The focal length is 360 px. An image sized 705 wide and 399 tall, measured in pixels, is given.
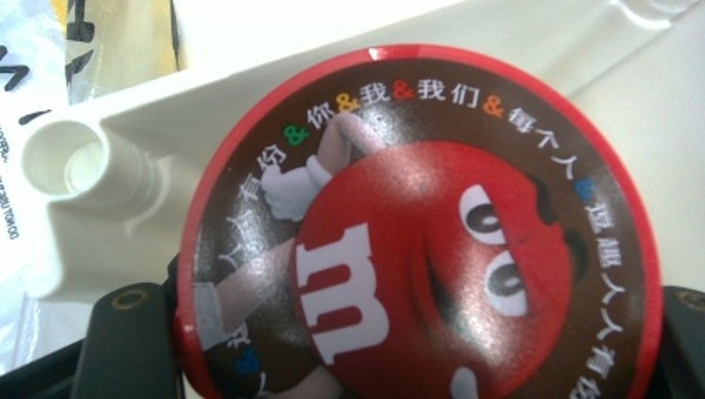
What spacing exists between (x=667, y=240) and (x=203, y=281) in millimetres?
177

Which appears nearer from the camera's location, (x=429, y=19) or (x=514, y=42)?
(x=429, y=19)

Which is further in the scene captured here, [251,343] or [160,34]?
[160,34]

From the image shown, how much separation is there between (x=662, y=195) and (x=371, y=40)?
0.439 feet

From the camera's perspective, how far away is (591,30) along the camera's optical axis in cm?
12.6

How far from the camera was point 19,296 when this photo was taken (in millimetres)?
138

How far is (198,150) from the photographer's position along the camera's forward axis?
0.101 meters

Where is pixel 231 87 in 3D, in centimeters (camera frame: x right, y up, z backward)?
(-2.7, 2.5, -8.1)

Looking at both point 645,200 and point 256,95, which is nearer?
point 256,95

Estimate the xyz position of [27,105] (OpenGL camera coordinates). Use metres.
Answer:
(-0.137, 0.040, -0.152)

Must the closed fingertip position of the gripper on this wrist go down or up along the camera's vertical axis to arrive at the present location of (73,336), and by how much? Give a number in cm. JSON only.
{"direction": "down", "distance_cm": 4.5}

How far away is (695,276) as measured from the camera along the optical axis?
0.459ft

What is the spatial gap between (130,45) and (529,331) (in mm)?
132

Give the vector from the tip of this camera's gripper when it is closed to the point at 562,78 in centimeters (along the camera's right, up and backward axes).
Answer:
(8.0, 5.7, -3.9)

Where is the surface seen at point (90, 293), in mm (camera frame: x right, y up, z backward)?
(-56, -20, -77)

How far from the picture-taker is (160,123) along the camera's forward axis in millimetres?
83

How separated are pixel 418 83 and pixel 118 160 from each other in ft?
0.213

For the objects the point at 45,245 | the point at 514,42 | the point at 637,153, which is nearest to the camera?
the point at 45,245

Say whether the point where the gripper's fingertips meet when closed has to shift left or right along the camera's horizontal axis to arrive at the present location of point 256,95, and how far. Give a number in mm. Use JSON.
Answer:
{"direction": "left", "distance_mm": 32}

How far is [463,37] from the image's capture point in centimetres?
10.1

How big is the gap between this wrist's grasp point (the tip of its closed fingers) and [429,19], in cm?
5.7

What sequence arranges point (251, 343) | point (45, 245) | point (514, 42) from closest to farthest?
1. point (251, 343)
2. point (45, 245)
3. point (514, 42)

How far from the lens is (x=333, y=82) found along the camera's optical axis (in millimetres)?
46

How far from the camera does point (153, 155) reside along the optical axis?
92 mm

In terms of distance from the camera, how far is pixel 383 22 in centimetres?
8.3

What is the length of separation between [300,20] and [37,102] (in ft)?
0.390

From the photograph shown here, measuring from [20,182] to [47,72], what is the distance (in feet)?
0.386
